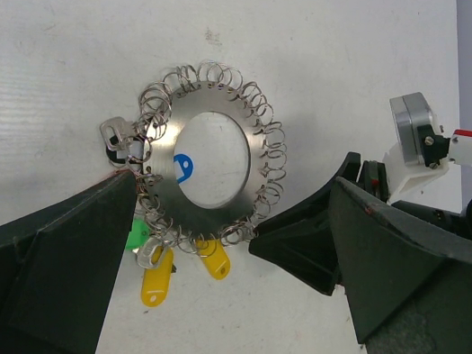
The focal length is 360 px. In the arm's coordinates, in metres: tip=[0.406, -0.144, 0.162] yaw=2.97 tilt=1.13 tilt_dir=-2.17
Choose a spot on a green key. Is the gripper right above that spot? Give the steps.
Green key: pixel (139, 232)
Where the gripper would land: (108, 175)
Offset right in the image ≈ 0.025 m
Offset up in the image ≈ -0.043 m
Image right, in the arm's axes = (cos(yaw), sin(yaw)) = (cos(2.97), sin(2.97)) = (-0.985, 0.171)
Image up, in the arm's axes = (-sin(yaw), cos(yaw)) = (-0.171, -0.985)
Move = offset right × image right + offset up × image up = 0.025 × (-0.985, 0.171) + (-0.043) × (-0.171, -0.985) = (-0.017, 0.047) m
Target = tip + move = (0.406, -0.144) + (-0.017, 0.047) = (0.389, -0.097) m
Length of the move = √((-0.017)² + 0.047²) = 0.050 m
Lined up (within 0.02 m)? 0.050 ≥ 0.02, so no
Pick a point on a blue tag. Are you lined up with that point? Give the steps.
Blue tag: pixel (185, 164)
Where the gripper would land: (108, 175)
Offset right in the image ≈ 0.065 m
Offset up in the image ≈ 0.009 m
Image right, in the arm's axes = (cos(yaw), sin(yaw)) = (cos(2.97), sin(2.97)) = (-0.985, 0.171)
Image up, in the arm's axes = (-sin(yaw), cos(yaw)) = (-0.171, -0.985)
Move = offset right × image right + offset up × image up = 0.065 × (-0.985, 0.171) + 0.009 × (-0.171, -0.985) = (-0.066, 0.002) m
Target = tip + move = (0.406, -0.144) + (-0.066, 0.002) = (0.340, -0.142) m
Length of the move = √((-0.066)² + 0.002²) = 0.066 m
Lined up (within 0.02 m)? 0.066 ≥ 0.02, so no
